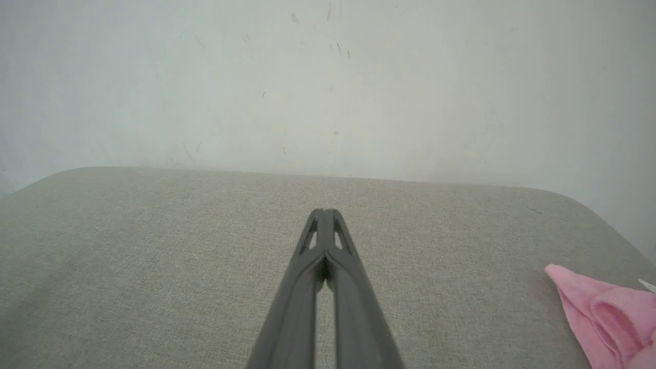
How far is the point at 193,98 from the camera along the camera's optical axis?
563 millimetres

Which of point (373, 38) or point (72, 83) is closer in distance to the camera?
point (373, 38)

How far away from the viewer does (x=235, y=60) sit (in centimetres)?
50.1

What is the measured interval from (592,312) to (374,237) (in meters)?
0.200

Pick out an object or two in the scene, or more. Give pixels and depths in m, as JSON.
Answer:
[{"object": "garment", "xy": [605, 313], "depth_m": 0.190}]

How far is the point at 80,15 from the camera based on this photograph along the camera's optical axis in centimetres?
50.2

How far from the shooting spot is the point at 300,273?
0.239 ft

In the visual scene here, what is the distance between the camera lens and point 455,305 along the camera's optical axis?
227mm

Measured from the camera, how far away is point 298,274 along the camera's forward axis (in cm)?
7.3

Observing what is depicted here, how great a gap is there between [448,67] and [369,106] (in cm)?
15.3

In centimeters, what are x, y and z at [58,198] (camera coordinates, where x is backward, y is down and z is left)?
(-41.2, 2.5, 45.6)

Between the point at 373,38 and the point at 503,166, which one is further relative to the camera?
the point at 503,166

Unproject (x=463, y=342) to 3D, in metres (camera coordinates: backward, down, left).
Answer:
(-0.199, 0.128, -0.110)

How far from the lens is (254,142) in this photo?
597 mm

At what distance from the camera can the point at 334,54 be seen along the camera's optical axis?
18.16 inches

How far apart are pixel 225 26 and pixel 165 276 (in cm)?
44.6

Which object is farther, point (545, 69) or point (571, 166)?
point (571, 166)

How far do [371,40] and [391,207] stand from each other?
0.974 feet
